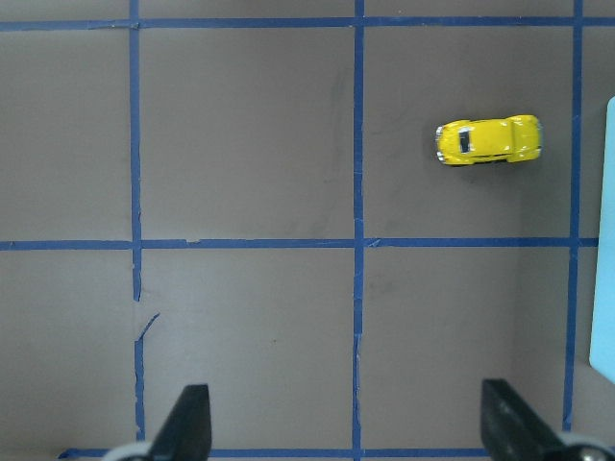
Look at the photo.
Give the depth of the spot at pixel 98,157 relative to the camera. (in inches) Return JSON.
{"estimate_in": 19.3}

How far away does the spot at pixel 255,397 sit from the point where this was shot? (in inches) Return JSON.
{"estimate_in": 19.9}

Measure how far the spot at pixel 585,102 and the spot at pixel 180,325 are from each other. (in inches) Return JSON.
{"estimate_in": 20.2}

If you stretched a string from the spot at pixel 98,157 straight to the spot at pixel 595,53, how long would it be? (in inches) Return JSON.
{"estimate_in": 21.9}

